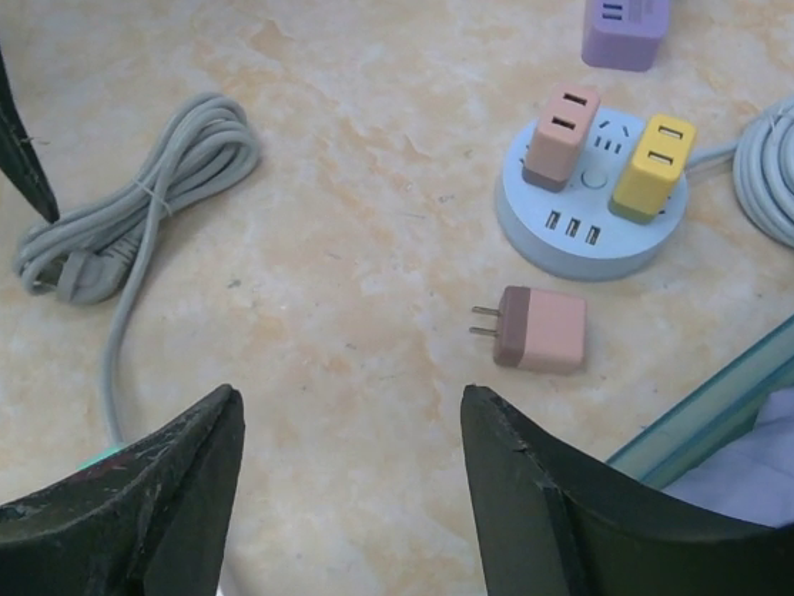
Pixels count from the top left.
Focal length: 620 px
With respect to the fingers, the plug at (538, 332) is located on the right.
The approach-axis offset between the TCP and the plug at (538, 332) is 12.6 centimetres.
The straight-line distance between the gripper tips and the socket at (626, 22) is 38.1 centimetres.
